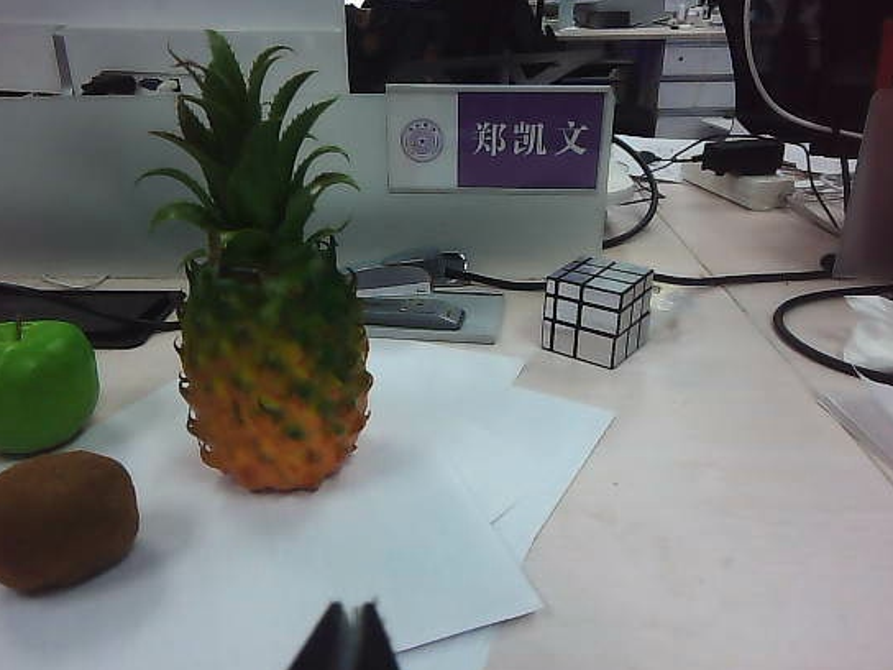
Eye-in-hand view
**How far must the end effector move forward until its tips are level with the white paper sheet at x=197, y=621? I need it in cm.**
About 14 centimetres.

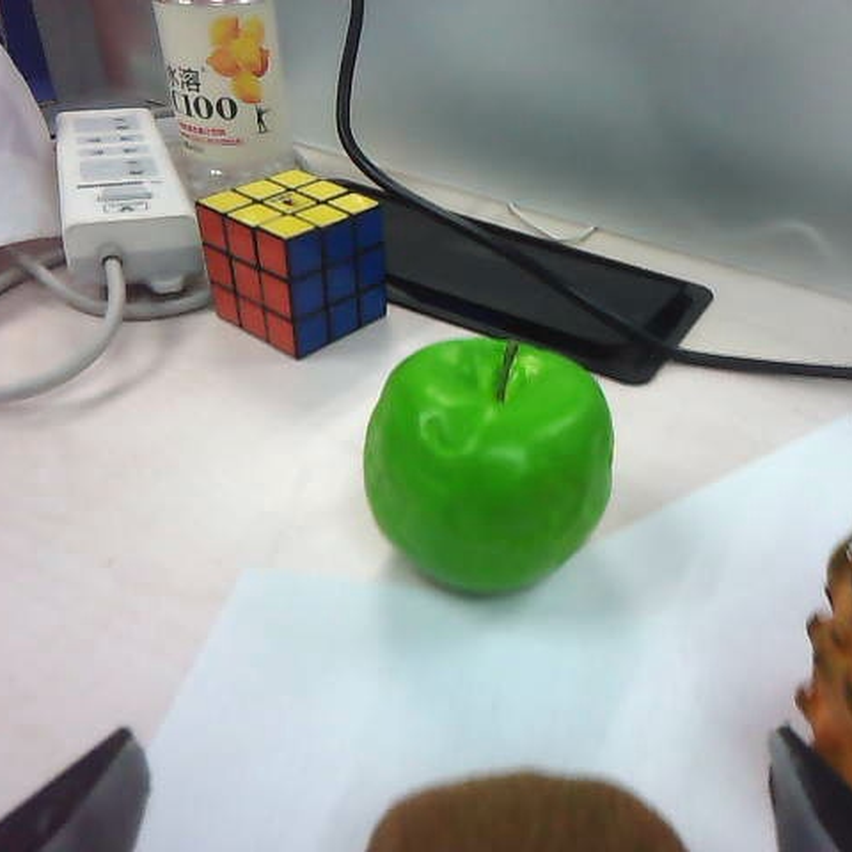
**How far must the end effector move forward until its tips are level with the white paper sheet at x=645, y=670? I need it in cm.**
About 11 centimetres.

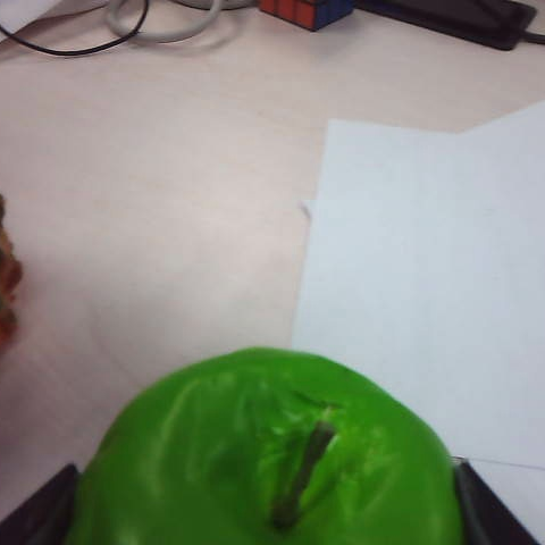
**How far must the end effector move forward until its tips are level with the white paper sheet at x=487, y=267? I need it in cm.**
About 15 centimetres.

